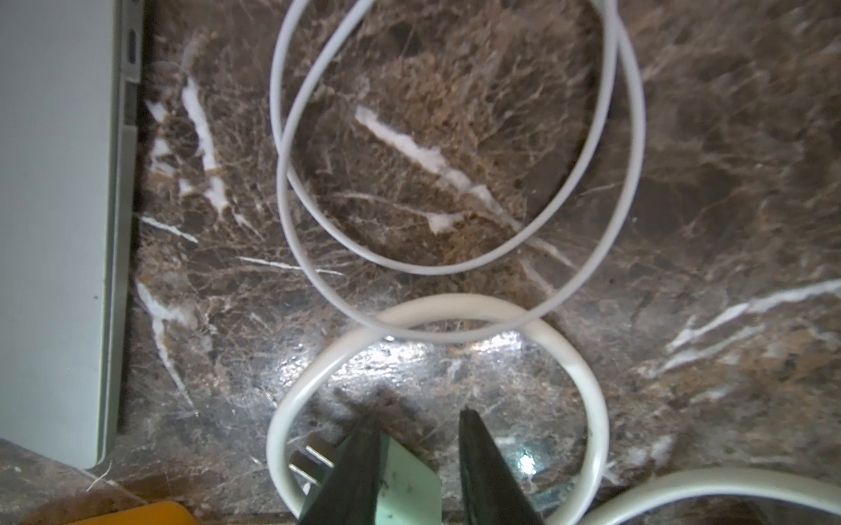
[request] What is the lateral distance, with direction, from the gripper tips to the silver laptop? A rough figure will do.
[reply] 96 mm to the left.
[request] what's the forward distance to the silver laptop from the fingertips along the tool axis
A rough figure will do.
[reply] 33 mm.
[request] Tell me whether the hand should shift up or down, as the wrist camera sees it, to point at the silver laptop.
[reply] Up.
